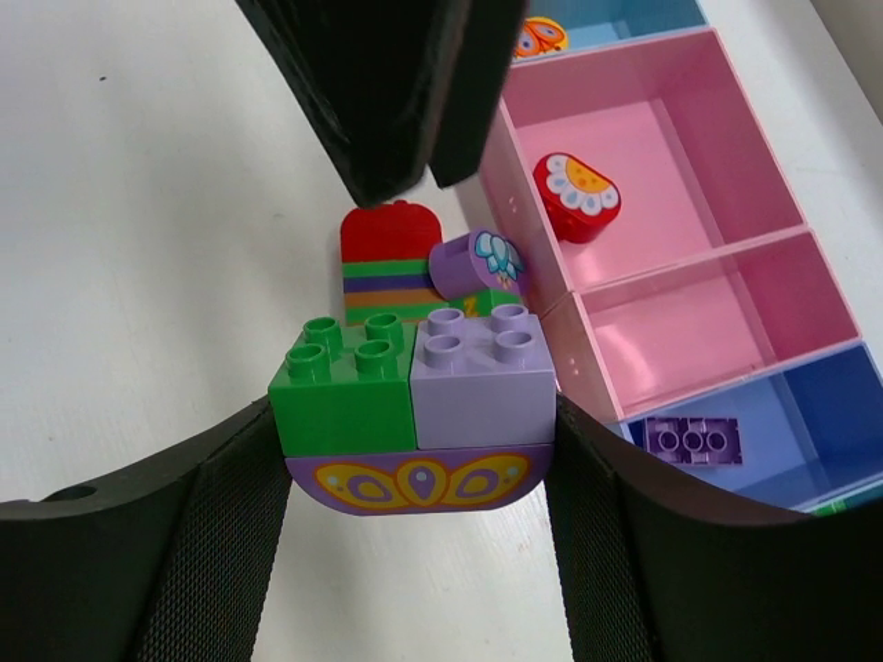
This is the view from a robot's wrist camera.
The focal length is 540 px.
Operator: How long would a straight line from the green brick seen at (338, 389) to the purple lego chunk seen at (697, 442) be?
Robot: 11.7 inches
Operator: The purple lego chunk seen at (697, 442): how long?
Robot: 2.4 inches
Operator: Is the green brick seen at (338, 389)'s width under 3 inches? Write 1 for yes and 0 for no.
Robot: 1
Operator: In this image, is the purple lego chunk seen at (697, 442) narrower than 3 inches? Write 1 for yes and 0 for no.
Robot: 1
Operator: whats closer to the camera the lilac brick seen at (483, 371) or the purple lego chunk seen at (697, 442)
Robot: the lilac brick
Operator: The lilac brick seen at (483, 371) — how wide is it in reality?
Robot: 1.2 inches
